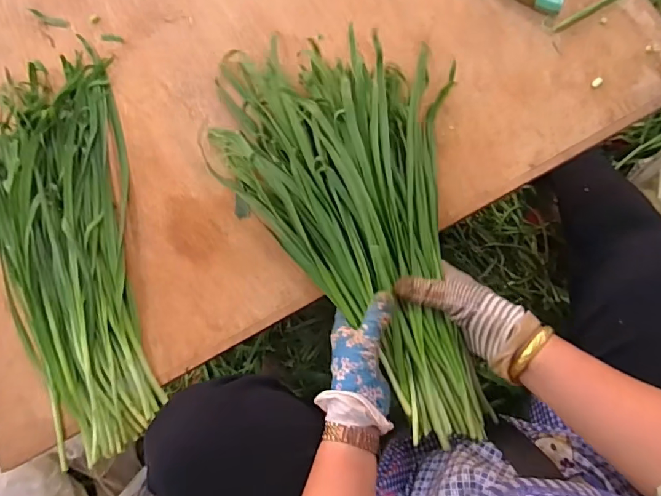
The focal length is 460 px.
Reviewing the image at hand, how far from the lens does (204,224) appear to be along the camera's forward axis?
0.555 metres

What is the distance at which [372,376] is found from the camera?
425 millimetres

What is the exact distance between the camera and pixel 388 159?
46.8 centimetres

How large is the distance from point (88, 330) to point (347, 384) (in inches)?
11.88

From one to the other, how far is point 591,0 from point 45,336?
2.389ft

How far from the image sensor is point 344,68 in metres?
0.527

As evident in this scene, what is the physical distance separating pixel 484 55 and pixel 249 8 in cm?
30.6

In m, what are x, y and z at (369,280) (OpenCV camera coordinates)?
(0.039, 0.033, 0.458)

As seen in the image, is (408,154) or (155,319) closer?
(408,154)

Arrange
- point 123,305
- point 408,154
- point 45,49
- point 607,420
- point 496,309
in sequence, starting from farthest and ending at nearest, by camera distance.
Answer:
point 45,49
point 123,305
point 408,154
point 496,309
point 607,420

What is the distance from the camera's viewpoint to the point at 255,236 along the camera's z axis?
543mm

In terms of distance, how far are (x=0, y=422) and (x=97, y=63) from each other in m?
0.464

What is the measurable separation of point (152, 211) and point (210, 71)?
0.195 m

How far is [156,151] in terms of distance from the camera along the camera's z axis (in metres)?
0.583

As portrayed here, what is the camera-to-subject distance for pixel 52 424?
538mm

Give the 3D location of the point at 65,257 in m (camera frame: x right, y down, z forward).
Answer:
(-0.307, 0.011, 0.538)

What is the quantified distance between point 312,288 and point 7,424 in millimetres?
392

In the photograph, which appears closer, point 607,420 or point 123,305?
point 607,420

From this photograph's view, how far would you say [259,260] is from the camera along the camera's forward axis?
0.536m

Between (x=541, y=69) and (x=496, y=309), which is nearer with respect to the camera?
(x=496, y=309)

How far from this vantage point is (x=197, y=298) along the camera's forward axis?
542mm

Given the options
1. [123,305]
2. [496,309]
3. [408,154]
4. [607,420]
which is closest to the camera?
[607,420]

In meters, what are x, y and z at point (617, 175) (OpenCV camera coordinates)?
(0.409, -0.103, 0.648)
